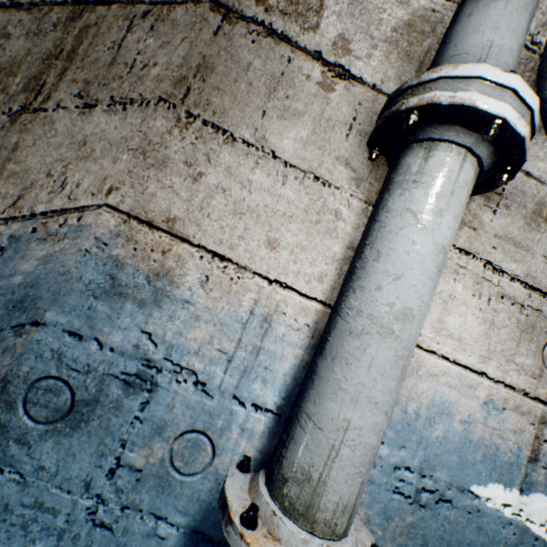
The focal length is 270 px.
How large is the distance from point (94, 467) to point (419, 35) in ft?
4.94

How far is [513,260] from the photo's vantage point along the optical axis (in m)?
0.89

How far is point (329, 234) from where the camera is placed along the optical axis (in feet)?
2.65

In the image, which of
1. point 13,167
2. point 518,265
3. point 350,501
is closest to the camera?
point 350,501

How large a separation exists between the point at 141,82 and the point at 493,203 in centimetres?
113

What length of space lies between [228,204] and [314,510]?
0.74 meters

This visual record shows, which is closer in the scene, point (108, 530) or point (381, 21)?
point (108, 530)

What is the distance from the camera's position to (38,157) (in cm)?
71

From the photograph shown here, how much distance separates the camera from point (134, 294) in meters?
0.72

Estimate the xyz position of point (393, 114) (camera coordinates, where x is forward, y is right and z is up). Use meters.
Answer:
(0.69, 0.30, 0.40)

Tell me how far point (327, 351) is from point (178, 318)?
1.30 feet

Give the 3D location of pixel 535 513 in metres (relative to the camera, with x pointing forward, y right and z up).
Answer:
(0.84, 0.81, -0.74)

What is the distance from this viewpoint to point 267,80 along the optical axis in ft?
2.64

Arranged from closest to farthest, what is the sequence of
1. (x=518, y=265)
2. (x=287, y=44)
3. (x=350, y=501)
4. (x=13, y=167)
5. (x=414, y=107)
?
(x=350, y=501) → (x=414, y=107) → (x=13, y=167) → (x=287, y=44) → (x=518, y=265)

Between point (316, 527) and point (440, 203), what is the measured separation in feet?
2.46

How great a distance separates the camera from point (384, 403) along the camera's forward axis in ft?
1.96

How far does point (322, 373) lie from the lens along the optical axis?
2.08 feet

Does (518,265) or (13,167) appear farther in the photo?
(518,265)

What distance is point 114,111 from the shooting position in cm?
74

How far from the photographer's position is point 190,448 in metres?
0.71

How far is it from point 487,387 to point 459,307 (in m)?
0.26

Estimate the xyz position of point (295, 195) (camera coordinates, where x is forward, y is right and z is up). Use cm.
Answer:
(80, 6, 23)
